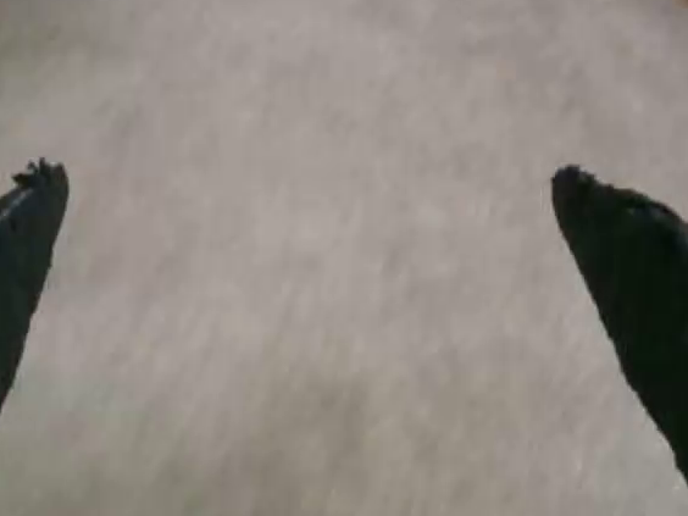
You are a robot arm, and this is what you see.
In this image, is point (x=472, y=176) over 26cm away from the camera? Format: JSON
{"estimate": true}
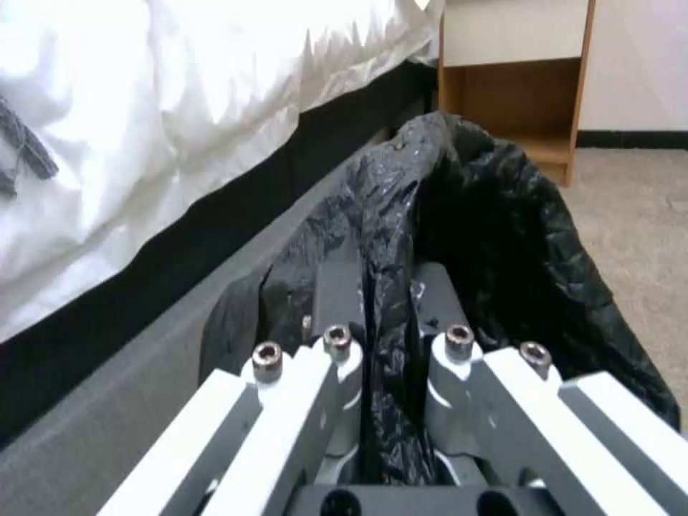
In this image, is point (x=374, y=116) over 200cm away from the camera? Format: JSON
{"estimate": false}
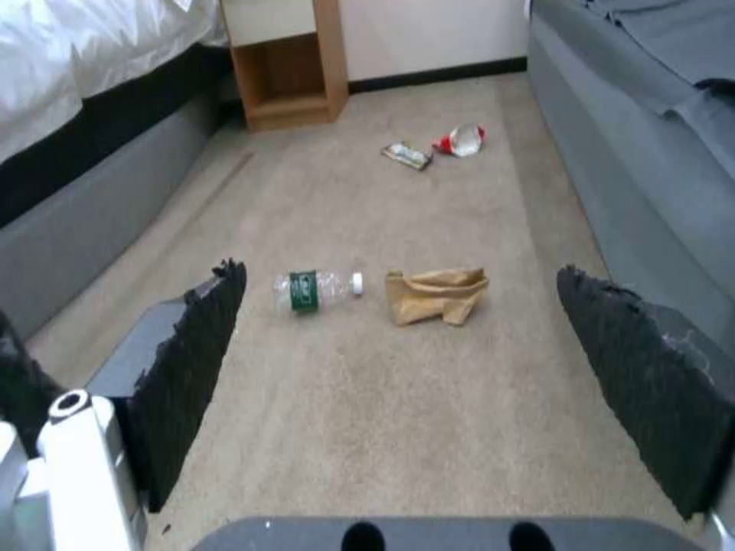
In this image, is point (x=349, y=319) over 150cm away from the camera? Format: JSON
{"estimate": false}
